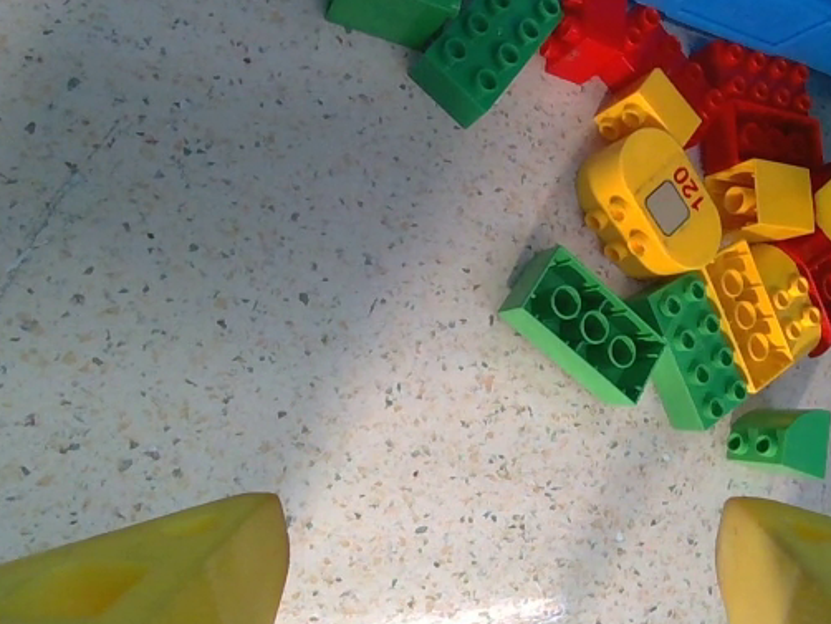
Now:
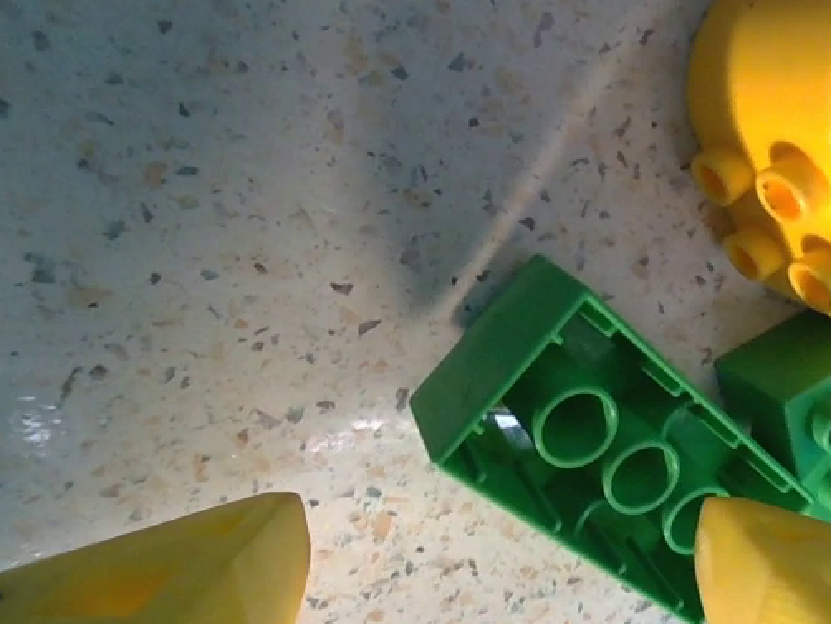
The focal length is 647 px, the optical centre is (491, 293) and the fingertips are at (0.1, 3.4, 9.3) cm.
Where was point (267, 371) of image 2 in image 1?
[441, 304]
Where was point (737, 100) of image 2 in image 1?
[594, 189]
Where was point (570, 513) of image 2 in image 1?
[570, 344]
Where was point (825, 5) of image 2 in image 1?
[613, 155]
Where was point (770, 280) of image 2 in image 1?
[625, 261]
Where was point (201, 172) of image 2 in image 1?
[418, 226]
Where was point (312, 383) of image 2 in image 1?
[457, 310]
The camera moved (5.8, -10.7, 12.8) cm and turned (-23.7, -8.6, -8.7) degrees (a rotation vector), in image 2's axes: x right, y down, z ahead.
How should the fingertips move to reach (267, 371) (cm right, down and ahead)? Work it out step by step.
Match in image 1: (441, 304)
Lens distortion: small
With the camera's turn undone = (441, 304) rotated by (23.7, 8.6, 8.7) degrees = (560, 22)
Disparity in y = 22 - 371 = -349 px
Pixels from centre = 22 - 293 = -271 px
Depth = (focal length × move down - pixels from centre × move ahead) / disparity = (647 × (-10.7) - (-271) × 12.8) / (-349) = (-6922.9 - (-3468.8)) / (-349) = -3454.1 / (-349) = 9.9 cm
Right of the camera = (x - centre x) × depth / focal length = (267 - 491) × 9.9 / 647 = -3.4 cm
Down from the camera = (y - centre y) × depth / focal length = (371 - 293) × 9.9 / 647 = 1.2 cm
Offset = (right, down, depth) - fingertips = (-3.4, 1.2, 9.9) - (0.1, 3.4, 9.3) = (-3.5, -2.2, 0.6) cm
Would closing now pinch that exact spot? maybe
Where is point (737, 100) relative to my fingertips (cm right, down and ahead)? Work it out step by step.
Match in image 1: (594, 189)
Lens distortion: small
With the camera's turn undone = (594, 189) rotated by (23.7, 8.6, 8.7) degrees = (767, -105)
Disparity in y = -105 - 100 = -205 px
Pixels from centre = -105 - 293 = -398 px
Depth = (focal length × move down - pixels from centre × move ahead) / disparity = (647 × (-10.7) - (-398) × 12.8) / (-205) = (-6922.9 - (-5094.4)) / (-205) = -1828.5 / (-205) = 8.9 cm
Right of the camera = (x - centre x) × depth / focal length = (737 - 491) × 8.9 / 647 = 3.4 cm
Down from the camera = (y - centre y) × depth / focal length = (100 - 293) × 8.9 / 647 = -2.7 cm
Offset = (right, down, depth) - fingertips = (3.4, -2.7, 8.9) - (0.1, 3.4, 9.3) = (3.3, -6.1, -0.4) cm
Would closing now pinch that exact spot? no
